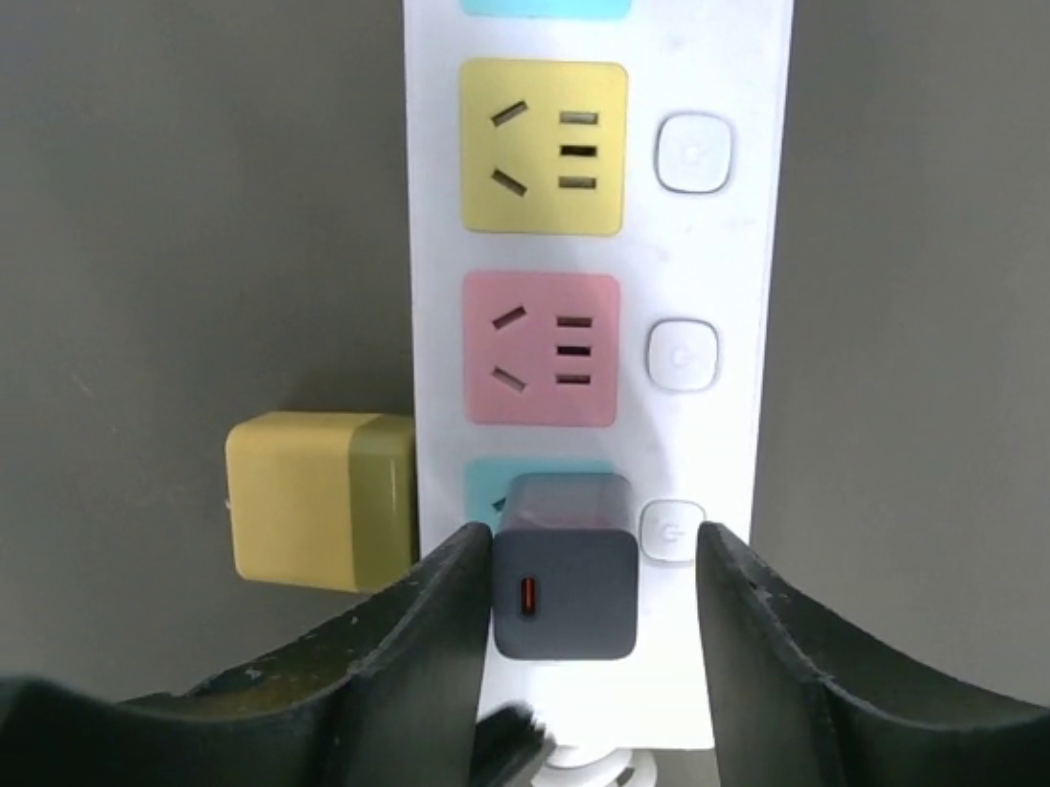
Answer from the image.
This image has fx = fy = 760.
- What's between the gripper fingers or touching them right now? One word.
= Plug
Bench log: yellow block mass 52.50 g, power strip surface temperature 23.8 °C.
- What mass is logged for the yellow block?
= The yellow block's logged mass is 52.50 g.
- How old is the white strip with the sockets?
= I can't tell its age from a photo.
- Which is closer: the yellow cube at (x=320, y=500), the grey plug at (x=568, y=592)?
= grey plug
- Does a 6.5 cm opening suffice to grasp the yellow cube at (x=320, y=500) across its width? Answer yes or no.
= yes
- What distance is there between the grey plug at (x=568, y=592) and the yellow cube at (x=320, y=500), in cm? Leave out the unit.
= 6.9
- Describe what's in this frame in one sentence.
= A gripper's dark fingers are around a dark grey plug over a white power strip with coloured sockets, with a yellow block beside the strip on a grey surface.
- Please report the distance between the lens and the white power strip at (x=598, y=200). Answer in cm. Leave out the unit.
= 15.6
